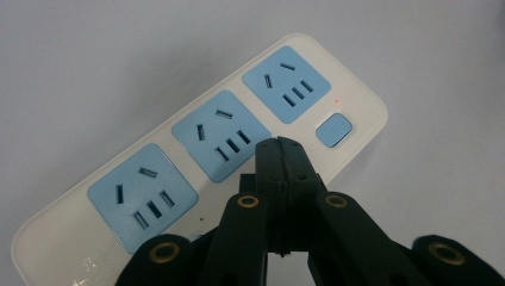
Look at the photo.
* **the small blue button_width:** 1 cm
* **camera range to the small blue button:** 12 cm
